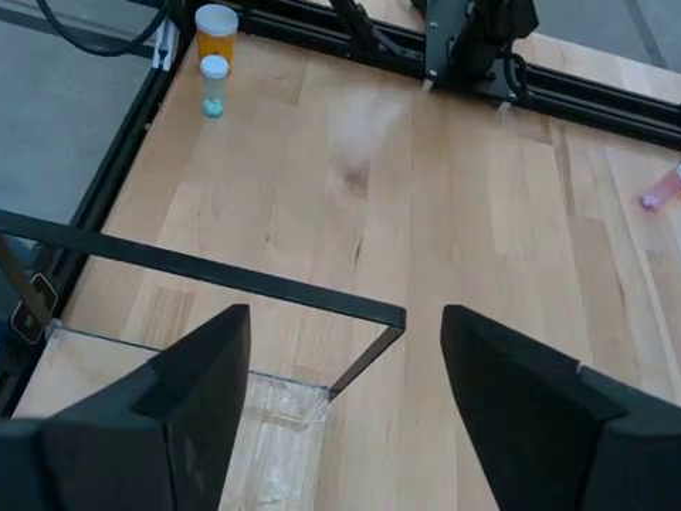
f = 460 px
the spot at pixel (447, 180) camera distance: 53.3 cm
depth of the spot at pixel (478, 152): 57.0 cm
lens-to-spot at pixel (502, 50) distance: 63.3 cm
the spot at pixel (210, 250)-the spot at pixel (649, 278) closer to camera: the spot at pixel (210, 250)
